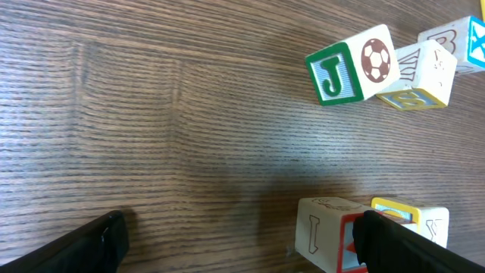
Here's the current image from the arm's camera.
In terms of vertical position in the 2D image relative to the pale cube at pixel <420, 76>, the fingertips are further down.
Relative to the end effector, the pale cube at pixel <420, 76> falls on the right.
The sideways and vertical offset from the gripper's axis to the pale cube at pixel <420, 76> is 10.0 centimeters right and 4.3 centimeters up.
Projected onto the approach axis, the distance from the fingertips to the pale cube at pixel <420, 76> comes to 6.7 centimeters.
